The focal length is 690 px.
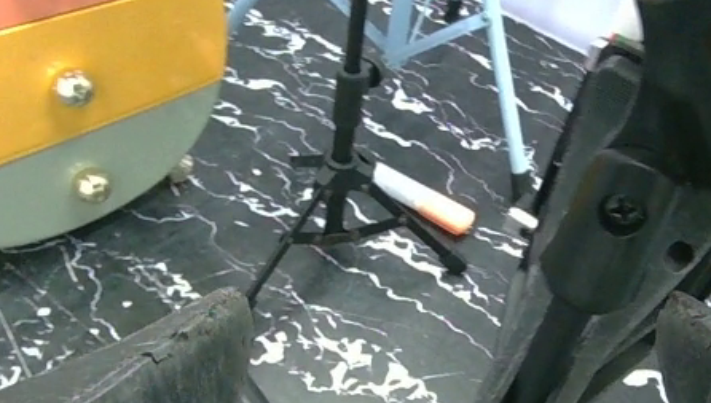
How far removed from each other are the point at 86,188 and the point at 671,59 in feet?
1.370

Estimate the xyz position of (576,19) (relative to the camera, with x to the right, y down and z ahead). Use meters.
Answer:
(0.273, -0.224, 0.823)

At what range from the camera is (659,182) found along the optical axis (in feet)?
0.443

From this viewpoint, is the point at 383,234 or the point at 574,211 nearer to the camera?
the point at 574,211

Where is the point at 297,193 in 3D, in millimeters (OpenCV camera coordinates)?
(-44, -6, 572)

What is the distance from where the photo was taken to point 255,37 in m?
0.728

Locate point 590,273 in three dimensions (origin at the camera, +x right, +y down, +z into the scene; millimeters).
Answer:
(54, 16, 151)

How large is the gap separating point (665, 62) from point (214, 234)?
445mm

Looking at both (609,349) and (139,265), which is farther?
(139,265)

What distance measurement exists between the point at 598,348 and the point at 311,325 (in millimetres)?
308

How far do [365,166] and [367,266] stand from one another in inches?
3.39

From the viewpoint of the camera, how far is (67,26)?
405 millimetres

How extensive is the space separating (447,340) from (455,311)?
0.026m

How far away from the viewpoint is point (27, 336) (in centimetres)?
45.8

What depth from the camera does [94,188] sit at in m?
0.472

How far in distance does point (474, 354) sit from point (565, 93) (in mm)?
362

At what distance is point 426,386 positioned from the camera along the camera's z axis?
1.485 feet

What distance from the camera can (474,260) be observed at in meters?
0.536

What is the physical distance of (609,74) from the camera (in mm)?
185

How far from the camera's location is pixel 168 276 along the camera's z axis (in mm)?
501

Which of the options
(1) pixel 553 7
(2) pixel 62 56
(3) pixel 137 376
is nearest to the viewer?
(3) pixel 137 376

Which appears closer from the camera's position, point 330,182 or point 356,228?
point 330,182

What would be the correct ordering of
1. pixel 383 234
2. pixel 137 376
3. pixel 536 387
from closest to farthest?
pixel 137 376 < pixel 536 387 < pixel 383 234
